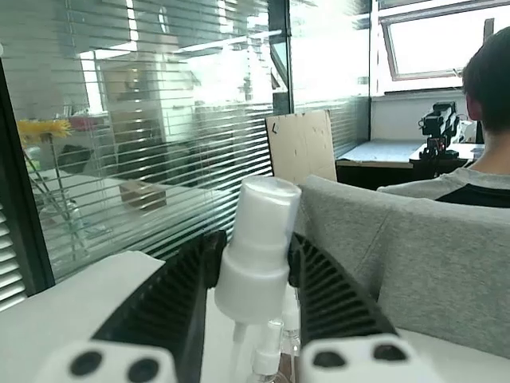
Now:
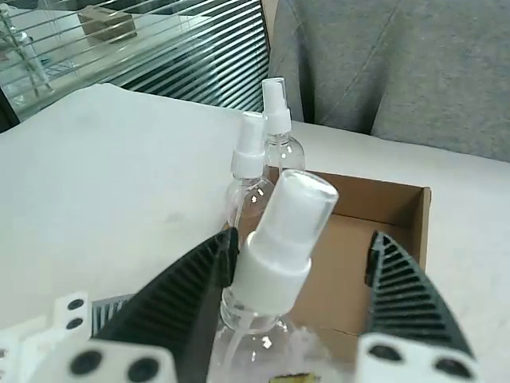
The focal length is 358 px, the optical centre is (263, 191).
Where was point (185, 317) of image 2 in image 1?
on the gripper
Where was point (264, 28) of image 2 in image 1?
hidden
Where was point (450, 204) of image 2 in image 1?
out of view
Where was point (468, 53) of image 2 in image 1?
[448, 261]
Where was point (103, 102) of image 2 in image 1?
[131, 268]
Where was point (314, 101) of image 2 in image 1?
hidden
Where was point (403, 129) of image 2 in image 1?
[402, 318]
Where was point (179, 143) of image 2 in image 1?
hidden
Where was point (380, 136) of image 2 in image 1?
hidden
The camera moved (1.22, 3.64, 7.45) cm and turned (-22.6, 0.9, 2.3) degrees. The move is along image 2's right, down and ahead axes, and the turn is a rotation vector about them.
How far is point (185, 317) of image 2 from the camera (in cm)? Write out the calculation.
Match in image 1: it moves with the camera, so can't triangulate
Depth ≈ 9.1 cm
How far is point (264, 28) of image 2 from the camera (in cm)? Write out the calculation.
Match in image 1: hidden, so can't triangulate
Depth ≈ 116.0 cm
